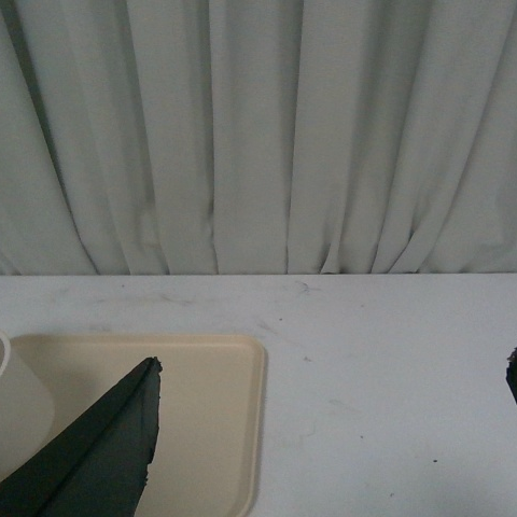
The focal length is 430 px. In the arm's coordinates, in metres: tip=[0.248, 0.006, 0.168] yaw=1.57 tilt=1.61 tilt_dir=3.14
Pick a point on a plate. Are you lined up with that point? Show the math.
Plate: at (207, 419)
Going straight down, the gripper lands: below the image
Gap right in the image ~ -0.082 m
Gap up in the image ~ 0.205 m
Image right, in the arm's axes = (cos(yaw), sin(yaw)) = (cos(1.57), sin(1.57)) = (0.001, 1.000)
Image up, in the arm's axes = (-sin(yaw), cos(yaw)) = (-1.000, 0.001)
Move = gap right * image right + gap up * image up = -0.082 * (0.001, 1.000) + 0.205 * (-1.000, 0.001) = (-0.205, -0.082) m
Goal = tip + move = (0.248, 0.006) + (-0.205, -0.082) = (0.043, -0.076) m
Distance to move = sqrt((-0.205)**2 + (-0.082)**2) = 0.221 m
Lined up (within 0.02 m)? 0.221 >= 0.02, so no
